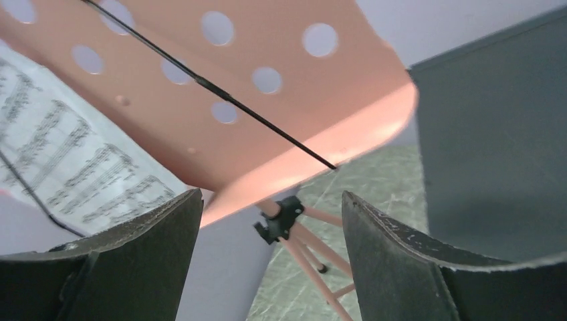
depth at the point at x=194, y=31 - 0.17 metres
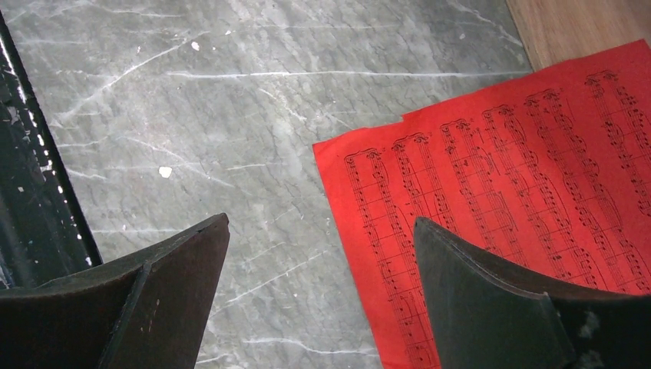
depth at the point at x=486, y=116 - 0.28 metres
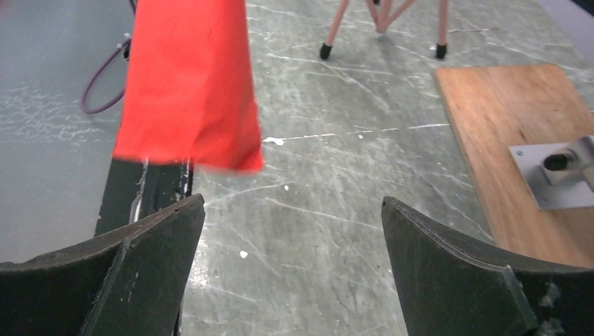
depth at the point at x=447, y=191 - 0.42 metres
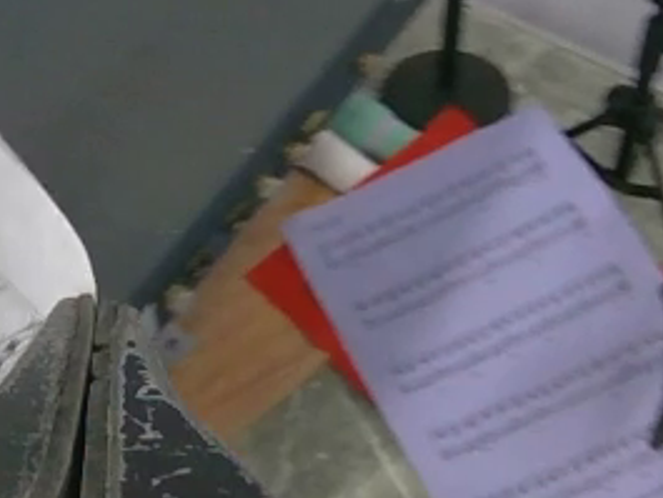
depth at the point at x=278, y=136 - 0.46 metres
